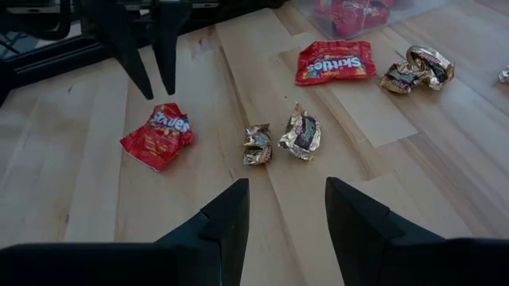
To help a person at the camera spot the gold-and-dark wrapper at (299,140), should I tell them it's left or right of the red candy packet at (154,143)?

right

With zero at the image's left edge, would a horizontal ruler reading at the gold-and-dark wrapper at (299,140) exceed one at the red candy packet at (154,143)?

yes

